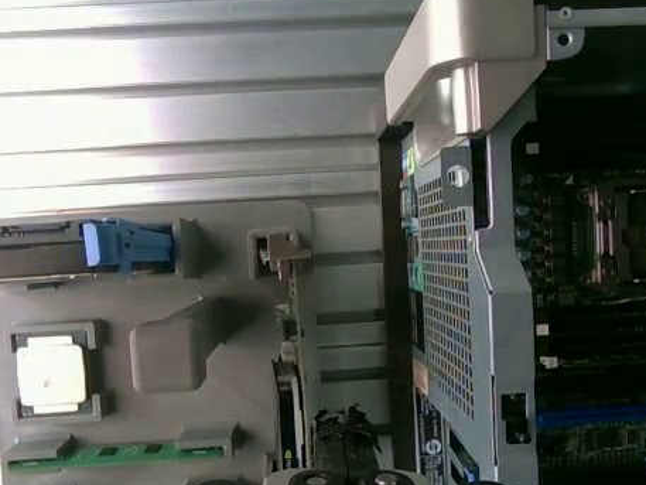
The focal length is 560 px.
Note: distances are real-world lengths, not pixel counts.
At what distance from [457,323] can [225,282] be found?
17.0 centimetres

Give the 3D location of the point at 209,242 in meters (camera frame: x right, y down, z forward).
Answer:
(-0.075, 0.000, 0.370)

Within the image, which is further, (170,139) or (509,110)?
(170,139)

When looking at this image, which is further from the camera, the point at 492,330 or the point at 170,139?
the point at 170,139

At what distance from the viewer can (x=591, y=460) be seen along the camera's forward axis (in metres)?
0.365

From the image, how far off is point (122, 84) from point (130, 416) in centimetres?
22.2

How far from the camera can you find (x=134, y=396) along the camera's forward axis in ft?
1.192

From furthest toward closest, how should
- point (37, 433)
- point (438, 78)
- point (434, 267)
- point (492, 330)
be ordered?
point (37, 433), point (434, 267), point (438, 78), point (492, 330)

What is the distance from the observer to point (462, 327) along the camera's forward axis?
0.811 feet

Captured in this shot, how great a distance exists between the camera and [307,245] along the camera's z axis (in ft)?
1.223

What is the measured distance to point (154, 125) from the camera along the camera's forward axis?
1.225 ft

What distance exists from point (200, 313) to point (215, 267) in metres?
0.076

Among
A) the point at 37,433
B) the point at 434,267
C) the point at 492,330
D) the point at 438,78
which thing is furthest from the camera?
the point at 37,433

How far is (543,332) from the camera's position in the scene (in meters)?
0.345

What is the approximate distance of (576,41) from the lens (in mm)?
217

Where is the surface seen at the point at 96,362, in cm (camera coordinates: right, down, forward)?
(-15.0, 8.0, 36.2)

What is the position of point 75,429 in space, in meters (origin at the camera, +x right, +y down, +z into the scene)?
(-0.165, 0.124, 0.361)

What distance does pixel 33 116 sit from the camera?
370mm

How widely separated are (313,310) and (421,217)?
0.340 feet

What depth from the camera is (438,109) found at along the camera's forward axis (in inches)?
12.32

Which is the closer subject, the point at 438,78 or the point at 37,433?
the point at 438,78

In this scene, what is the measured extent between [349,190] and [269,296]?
9.0cm

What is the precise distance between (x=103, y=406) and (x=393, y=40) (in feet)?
1.019
